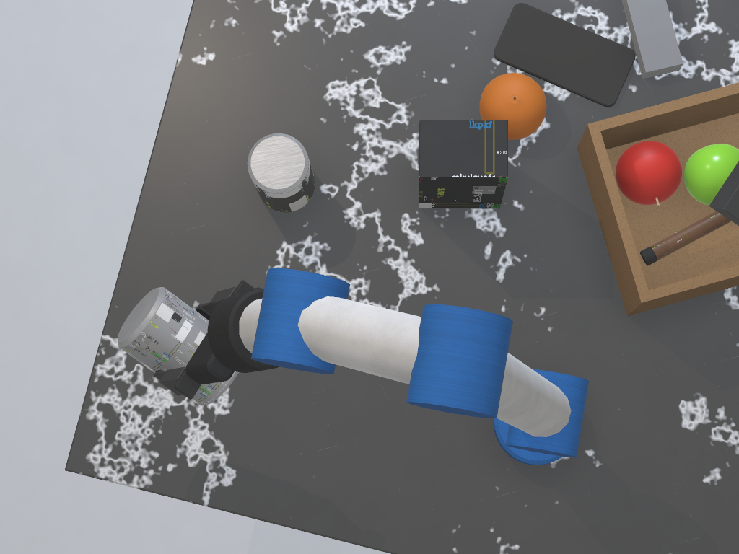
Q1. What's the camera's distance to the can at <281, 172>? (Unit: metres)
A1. 1.81 m.

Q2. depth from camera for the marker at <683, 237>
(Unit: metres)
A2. 1.87 m.

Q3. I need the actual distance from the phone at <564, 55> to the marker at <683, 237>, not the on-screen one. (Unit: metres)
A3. 0.25 m.

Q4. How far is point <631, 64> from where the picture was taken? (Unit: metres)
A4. 1.94 m.

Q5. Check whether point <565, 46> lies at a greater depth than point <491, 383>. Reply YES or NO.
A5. YES.

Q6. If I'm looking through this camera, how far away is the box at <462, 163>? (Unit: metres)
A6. 1.75 m.

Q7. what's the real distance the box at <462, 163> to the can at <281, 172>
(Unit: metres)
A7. 0.20 m.

